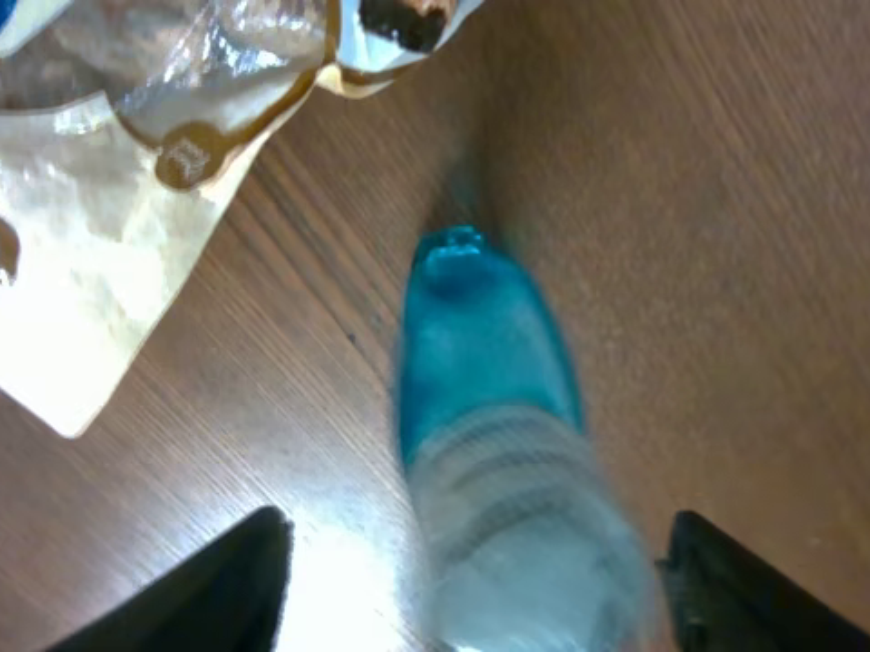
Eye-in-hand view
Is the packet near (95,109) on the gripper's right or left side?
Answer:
Left.
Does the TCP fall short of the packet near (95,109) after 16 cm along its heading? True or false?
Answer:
False.
